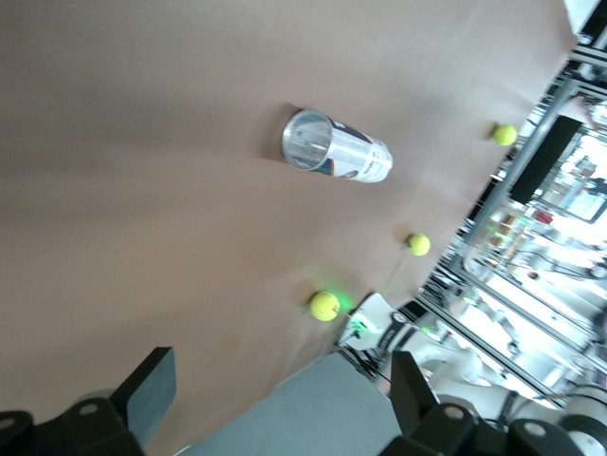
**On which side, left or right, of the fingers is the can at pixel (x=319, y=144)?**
Right

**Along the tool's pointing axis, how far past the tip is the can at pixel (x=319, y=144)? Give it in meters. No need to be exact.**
0.31 meters

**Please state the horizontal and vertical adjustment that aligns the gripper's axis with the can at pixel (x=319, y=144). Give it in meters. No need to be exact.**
0.03 meters to the right, then 0.14 meters up

